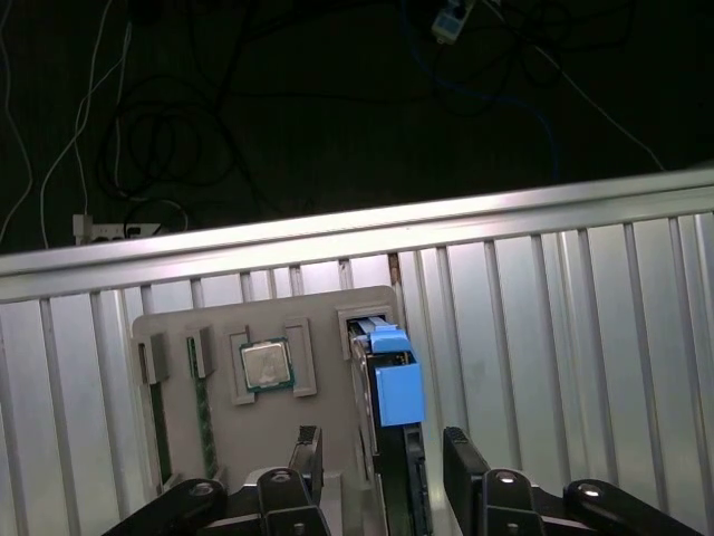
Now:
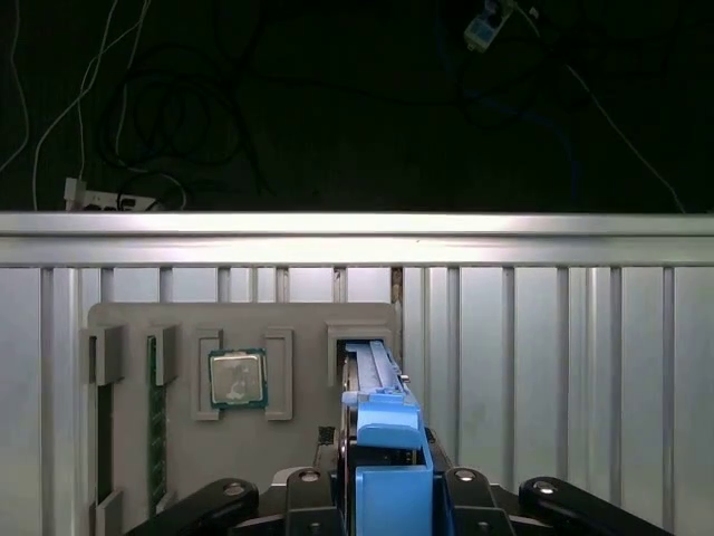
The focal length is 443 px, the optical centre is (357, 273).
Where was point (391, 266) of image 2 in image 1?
[387, 253]
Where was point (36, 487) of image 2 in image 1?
[108, 479]
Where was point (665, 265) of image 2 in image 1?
[624, 221]
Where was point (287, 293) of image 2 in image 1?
[301, 287]
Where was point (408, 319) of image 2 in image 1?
[408, 296]
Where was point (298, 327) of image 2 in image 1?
[312, 315]
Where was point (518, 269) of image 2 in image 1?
[497, 242]
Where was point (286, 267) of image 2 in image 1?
[297, 265]
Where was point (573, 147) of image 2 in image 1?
[551, 123]
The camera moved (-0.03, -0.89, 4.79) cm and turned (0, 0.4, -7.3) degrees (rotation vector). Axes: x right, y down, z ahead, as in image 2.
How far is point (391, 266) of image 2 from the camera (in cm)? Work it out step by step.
Same point in image 1: (387, 253)
Lens distortion: small
Without the rotation = (387, 253) rotated by (0, -0.4, 7.3) degrees = (386, 257)
Shift in y = 257 − 266 = -9 px, too small to triangulate
Estimated depth ≈ 31.1 cm
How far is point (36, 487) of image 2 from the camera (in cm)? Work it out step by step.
Same point in image 1: (108, 479)
Lens distortion: small
Without the rotation = (108, 479) rotated by (0, -0.4, 7.3) degrees = (80, 446)
Shift in x = 80 − 36 = 44 px
Pixels from centre = 80 − 357 = -277 px
Depth = (focal length × move right − pixels from centre × move ahead) ÷ shift = (443 × (-0.03) − (-277) × 4.79) ÷ 44 = (-13.29 − (-1326.83)) ÷ 44 = 1313.54 ÷ 44 = 29.9 cm
